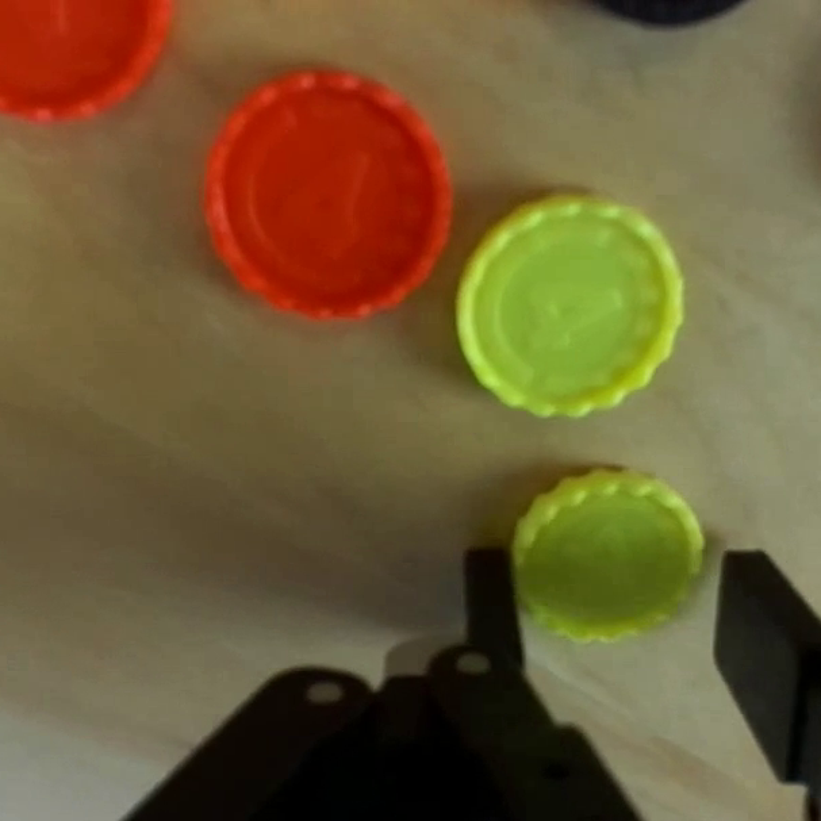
Planning a pinch grasp: is the yellow discs at x=610, y=559 narrower than the 7.9 cm finger gap? Answer yes or no. Yes
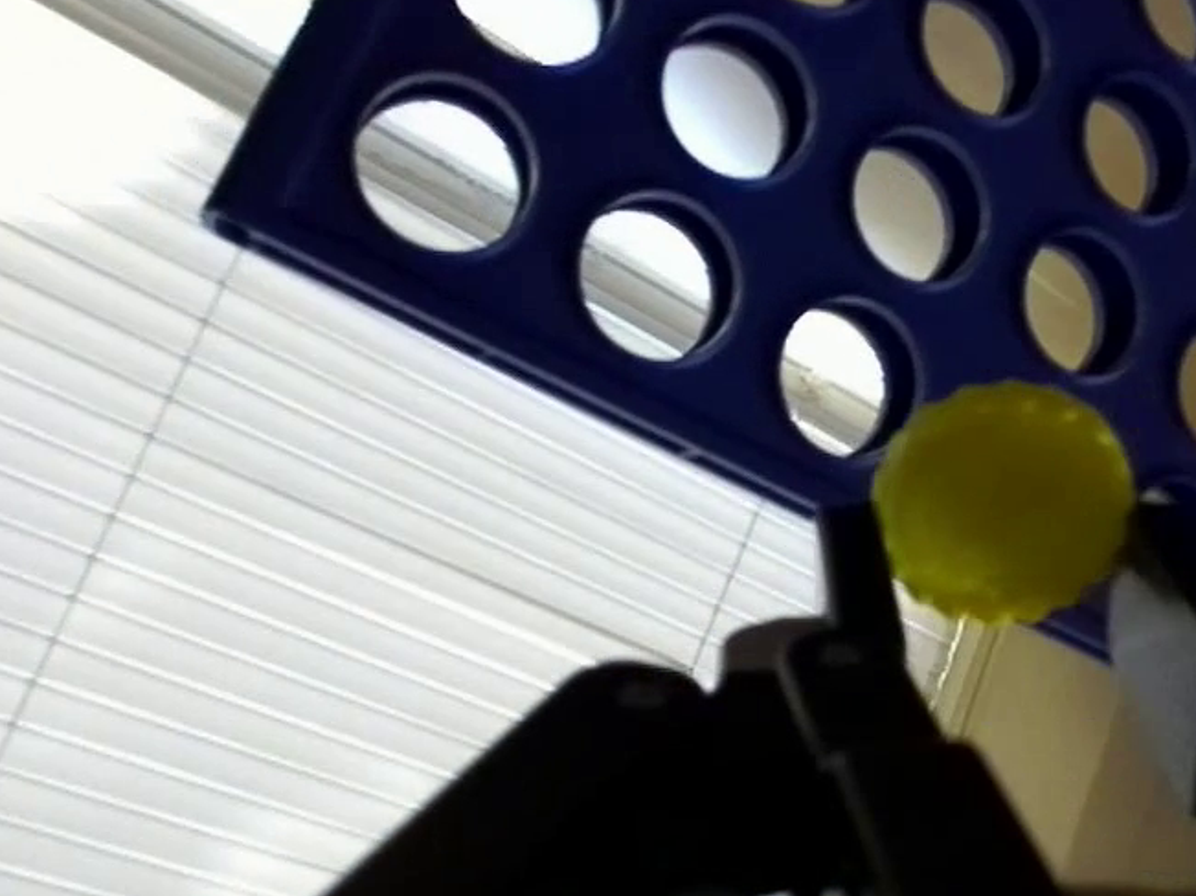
Planning a pinch grasp: is the yellow disc at x=1004, y=502 narrower than the 2 cm finger gap? Answer yes or no. No
